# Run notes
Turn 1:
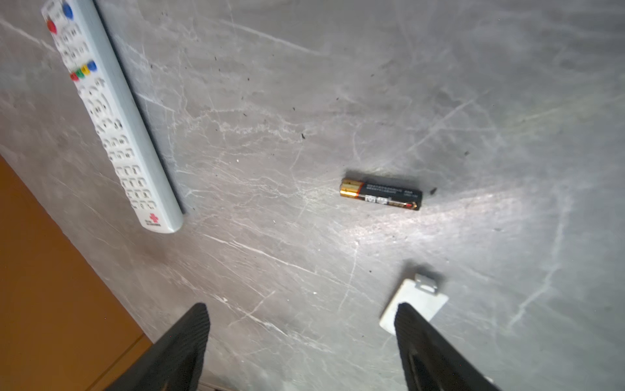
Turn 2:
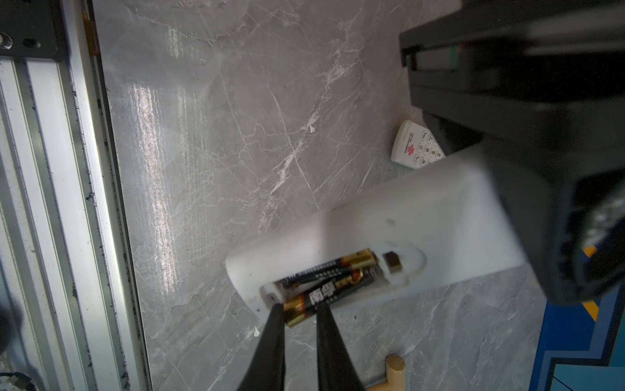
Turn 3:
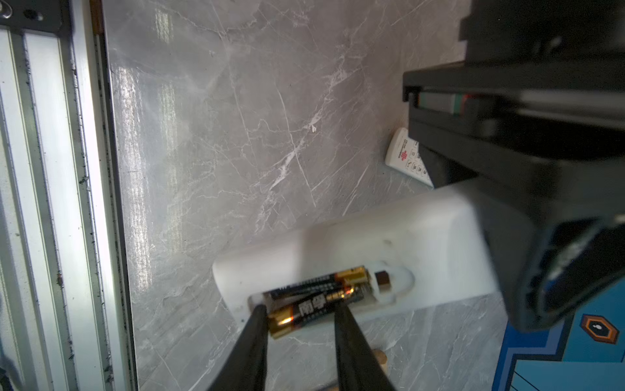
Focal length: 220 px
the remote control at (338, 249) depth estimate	85 millimeters
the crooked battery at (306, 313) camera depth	94 millimeters
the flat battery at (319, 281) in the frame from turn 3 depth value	91 millimeters
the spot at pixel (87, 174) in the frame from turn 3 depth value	204 millimeters
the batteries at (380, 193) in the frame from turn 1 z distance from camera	119 millimeters
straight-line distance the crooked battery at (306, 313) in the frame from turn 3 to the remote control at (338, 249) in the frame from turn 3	32 millimeters
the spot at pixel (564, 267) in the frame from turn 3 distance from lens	84 millimeters
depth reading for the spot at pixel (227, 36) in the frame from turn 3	219 millimeters
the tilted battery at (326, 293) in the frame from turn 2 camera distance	96 millimeters
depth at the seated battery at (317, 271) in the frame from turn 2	92 millimeters
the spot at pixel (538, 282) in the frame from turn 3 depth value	75 millimeters
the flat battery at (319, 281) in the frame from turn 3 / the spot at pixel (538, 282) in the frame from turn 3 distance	76 millimeters
